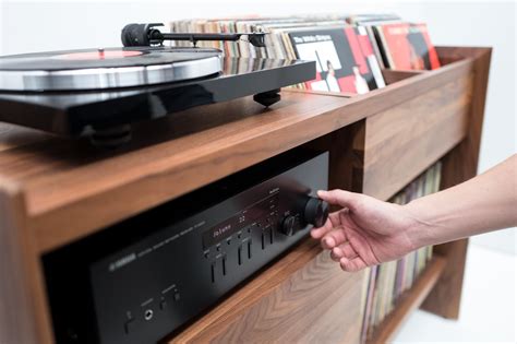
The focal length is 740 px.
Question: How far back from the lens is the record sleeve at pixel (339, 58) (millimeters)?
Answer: 1791

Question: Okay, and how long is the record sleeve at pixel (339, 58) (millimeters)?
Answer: 259

